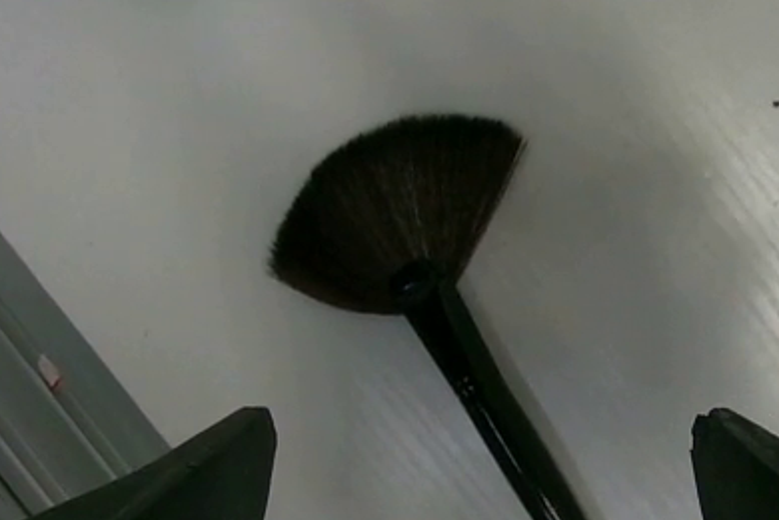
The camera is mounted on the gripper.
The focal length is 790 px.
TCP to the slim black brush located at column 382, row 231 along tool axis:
3in
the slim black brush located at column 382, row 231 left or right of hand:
left
